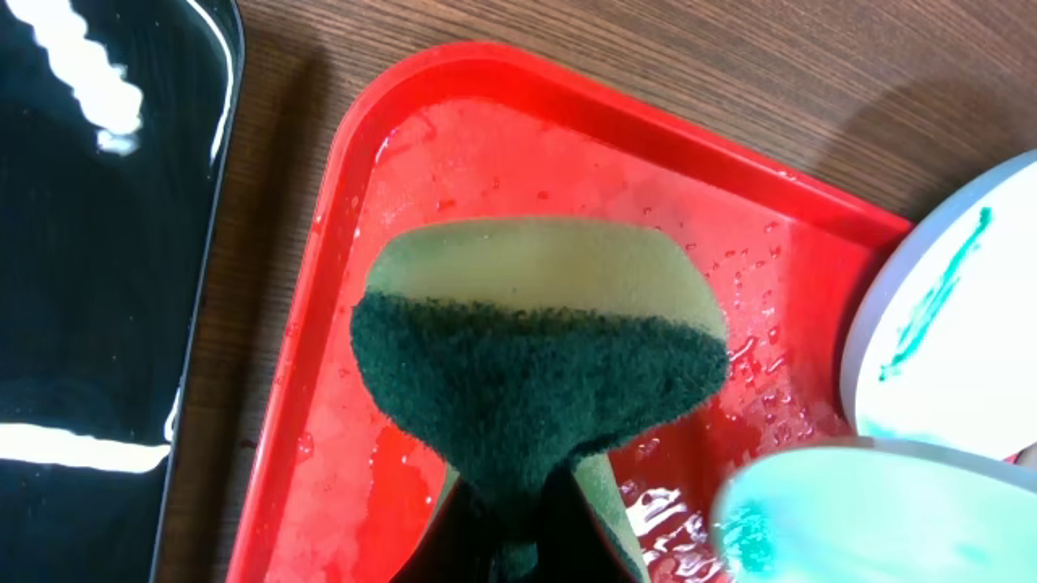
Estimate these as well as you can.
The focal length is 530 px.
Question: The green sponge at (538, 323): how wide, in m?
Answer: approx. 0.049 m

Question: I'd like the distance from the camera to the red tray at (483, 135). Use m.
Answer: approx. 0.180 m

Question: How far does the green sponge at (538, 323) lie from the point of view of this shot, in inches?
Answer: approx. 2.7 in

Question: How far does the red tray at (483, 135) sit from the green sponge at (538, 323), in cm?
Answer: approx. 12.5 cm

